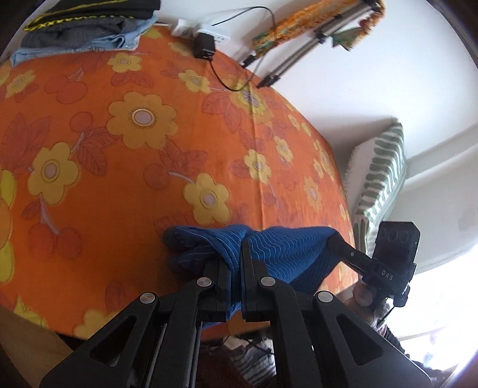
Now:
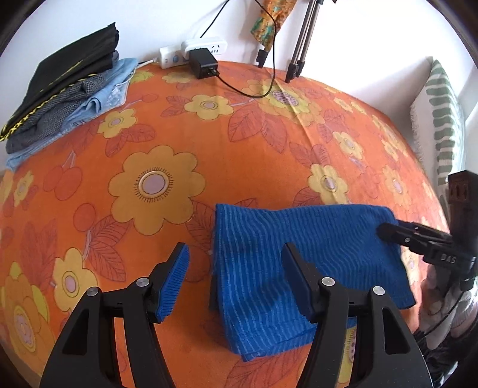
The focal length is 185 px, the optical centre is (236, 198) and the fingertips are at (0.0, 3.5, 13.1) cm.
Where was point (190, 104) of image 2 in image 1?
[182, 74]
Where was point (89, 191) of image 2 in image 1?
[90, 104]
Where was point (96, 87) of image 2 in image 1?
[129, 29]
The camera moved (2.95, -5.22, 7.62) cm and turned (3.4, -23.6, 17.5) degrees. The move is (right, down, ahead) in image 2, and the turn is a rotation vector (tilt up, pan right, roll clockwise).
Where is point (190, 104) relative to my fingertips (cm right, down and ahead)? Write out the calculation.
Match in image 1: (182, 74)
Lens distortion: too large to triangulate
Estimated depth ≈ 25.3 cm
Right of the camera ≈ -7.1 cm
Down from the camera ≈ -14.5 cm
From the fingertips = (right, down, depth) − fingertips = (-7.1, -14.5, 25.3) − (0.0, 3.5, 13.1) = (-7.1, -18.0, 12.2) cm
Is that point where the fingertips would close? no
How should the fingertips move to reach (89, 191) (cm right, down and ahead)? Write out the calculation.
Match in image 1: (90, 104)
Lens distortion: too large to triangulate
Estimated depth ≈ 15.9 cm
Right of the camera ≈ -16.5 cm
Down from the camera ≈ -0.8 cm
From the fingertips = (right, down, depth) − fingertips = (-16.5, -0.8, 15.9) − (0.0, 3.5, 13.1) = (-16.5, -4.3, 2.8) cm
Is that point where the fingertips would close? no
